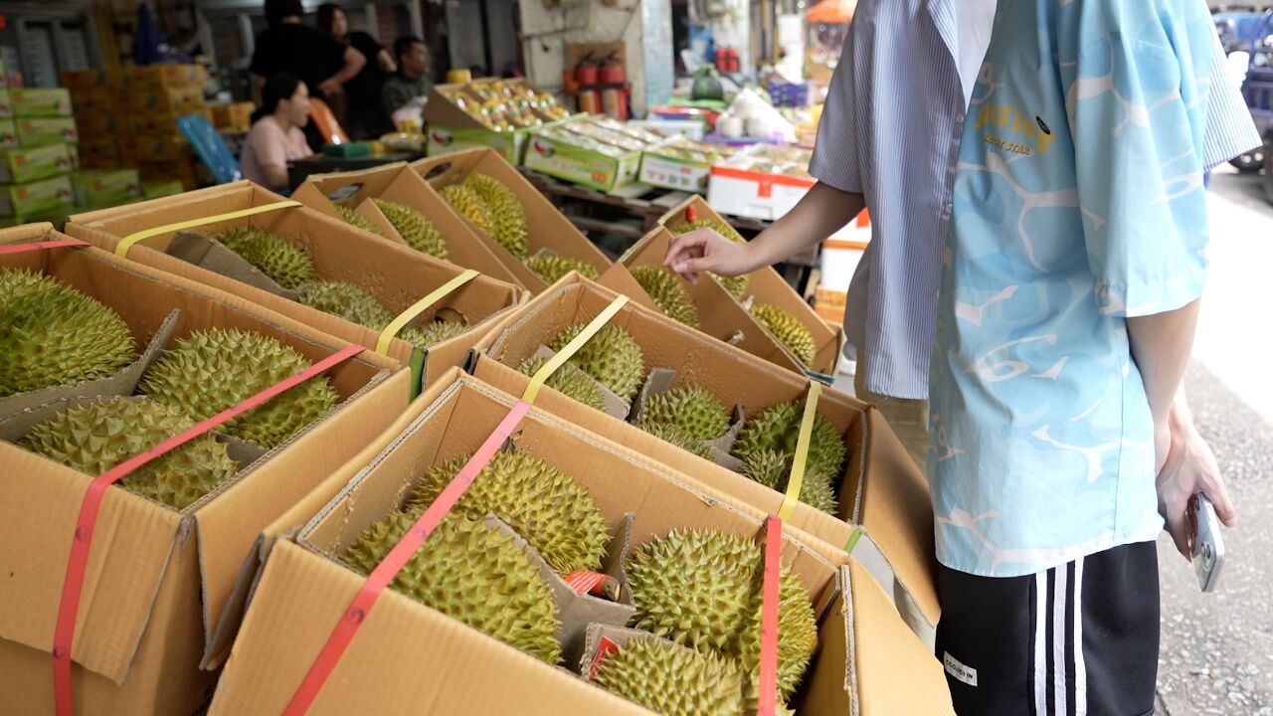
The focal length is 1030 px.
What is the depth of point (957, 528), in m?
1.208
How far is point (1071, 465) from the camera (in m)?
1.140
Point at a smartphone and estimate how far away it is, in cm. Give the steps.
Location: (1205, 542)
Endpoints: (1199, 493), (1210, 590)
Apparent size = √((1210 - 1199)² + (590 - 493)²) = 98 px
Actual size ≈ 11.3 cm
Distance = focal length × actual size / apparent size = 1030 × 11.3 / 98 = 118.8 cm
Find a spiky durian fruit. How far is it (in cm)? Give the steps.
Location: (468, 579)
Endpoints: (369, 528), (555, 625)
Apparent size = √((555 - 369)² + (625 - 528)²) = 210 px
Actual size ≈ 21.1 cm
Distance = focal length × actual size / apparent size = 1030 × 21.1 / 210 = 103.5 cm
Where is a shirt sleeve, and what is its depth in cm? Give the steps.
Location: (1141, 168)
Endpoints: (1133, 36), (1146, 313)
Apparent size = √((1146 - 1133)² + (313 - 36)²) = 277 px
Actual size ≈ 26.6 cm
Distance = focal length × actual size / apparent size = 1030 × 26.6 / 277 = 98.9 cm
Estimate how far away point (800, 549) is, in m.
1.193
